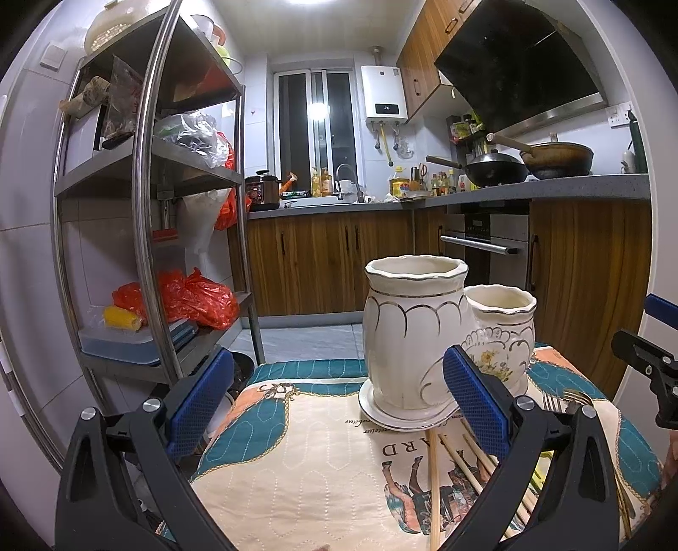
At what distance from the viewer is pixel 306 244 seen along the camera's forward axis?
1.616 meters

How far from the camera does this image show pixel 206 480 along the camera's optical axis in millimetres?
145

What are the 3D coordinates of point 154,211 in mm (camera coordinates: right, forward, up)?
(-700, 806, 258)

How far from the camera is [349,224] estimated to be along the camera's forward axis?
62.76 inches

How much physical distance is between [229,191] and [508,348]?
3.265ft

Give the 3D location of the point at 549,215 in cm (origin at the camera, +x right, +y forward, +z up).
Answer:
(52.6, 46.8, 15.4)

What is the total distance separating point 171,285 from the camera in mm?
554

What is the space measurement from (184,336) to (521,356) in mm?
593

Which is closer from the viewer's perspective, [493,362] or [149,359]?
[493,362]

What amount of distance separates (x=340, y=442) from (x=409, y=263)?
0.178m

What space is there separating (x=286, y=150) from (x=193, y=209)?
1534 mm

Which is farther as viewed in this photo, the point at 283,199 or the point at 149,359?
the point at 283,199

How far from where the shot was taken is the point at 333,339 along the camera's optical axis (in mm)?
1553

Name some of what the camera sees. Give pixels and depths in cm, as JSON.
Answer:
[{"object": "metal shelf rack", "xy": [148, 211], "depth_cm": 34.9}, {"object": "white ceramic double utensil holder", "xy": [415, 339], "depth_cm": 17.5}]

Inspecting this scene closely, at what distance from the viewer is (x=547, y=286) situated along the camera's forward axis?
50.1cm

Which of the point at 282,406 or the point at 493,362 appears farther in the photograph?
the point at 282,406

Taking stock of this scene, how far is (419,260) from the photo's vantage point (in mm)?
236

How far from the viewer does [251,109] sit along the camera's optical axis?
5.815 ft
